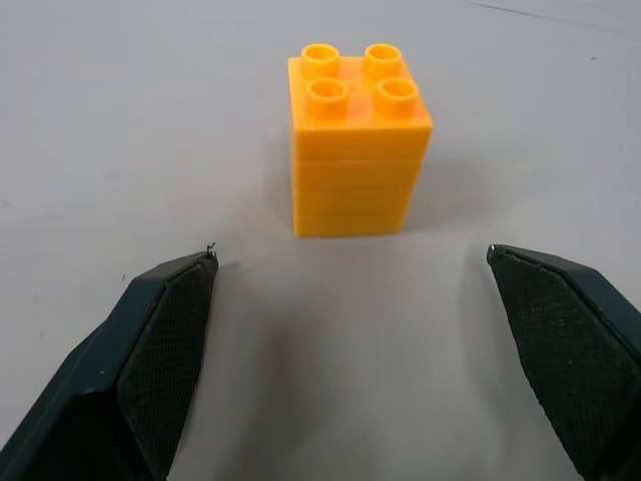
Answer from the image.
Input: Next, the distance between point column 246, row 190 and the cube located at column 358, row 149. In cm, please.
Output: 4.4
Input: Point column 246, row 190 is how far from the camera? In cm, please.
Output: 11.9
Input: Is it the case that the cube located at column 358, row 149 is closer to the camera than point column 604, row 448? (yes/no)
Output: No
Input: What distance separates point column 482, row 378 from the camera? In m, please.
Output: 0.090
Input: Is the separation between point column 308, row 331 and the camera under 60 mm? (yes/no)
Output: No
